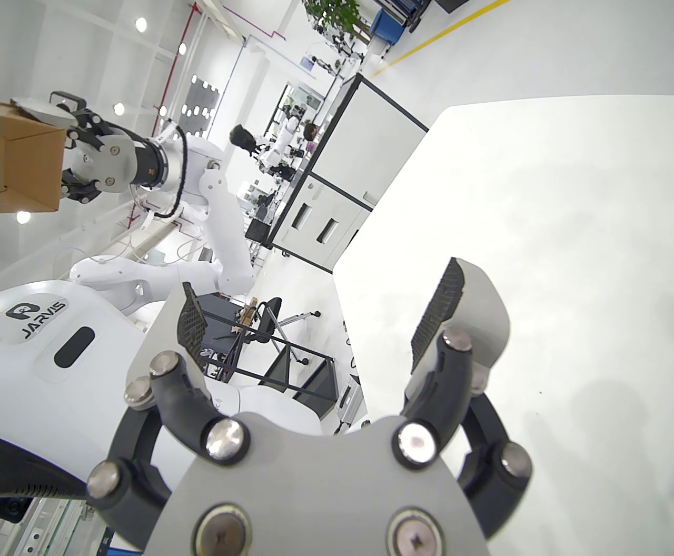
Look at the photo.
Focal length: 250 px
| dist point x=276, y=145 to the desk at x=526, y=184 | 71.6 inches |
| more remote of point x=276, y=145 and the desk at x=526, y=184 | Point x=276, y=145 |
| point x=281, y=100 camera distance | 241.9 inches |
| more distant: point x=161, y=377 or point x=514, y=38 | Point x=514, y=38 |
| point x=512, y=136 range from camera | 16.6 inches |
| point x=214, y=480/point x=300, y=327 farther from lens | Point x=300, y=327 |
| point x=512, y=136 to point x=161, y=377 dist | 22.7 inches |
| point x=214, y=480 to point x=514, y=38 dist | 85.6 inches |
